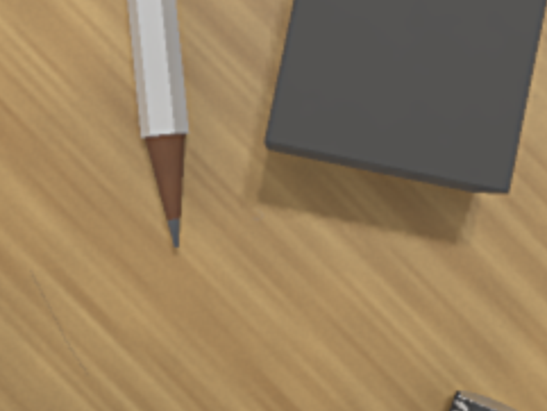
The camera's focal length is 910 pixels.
How far from the camera would you say the block at <416, 14> is, in inches? Round it. Format: JSON
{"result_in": 6}

Tell me how far it is between the block at <416, 14> and the surface at <14, 173>. I need it in inches. Round it. Format: JSON
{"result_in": 4}

Is the surface at <14, 173> nearer to the camera than the surface at <386, 30>, or the other way round? Format: JSON
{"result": "surface at <386, 30>"}

How far back from the lens is the surface at <534, 355>, in inches? Round it. Format: JSON
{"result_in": 7}

camera to the surface at <23, 23> distance pls
I need it in inches. Round it. Format: JSON
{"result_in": 8}

Can you estimate how far the surface at <386, 30> is from the surface at <534, 355>, in inches? Round it. Format: JSON
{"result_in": 3}

Between the surface at <23, 23> and the surface at <187, 362>, how far is it, in inches? Round it. Format: JSON
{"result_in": 3}

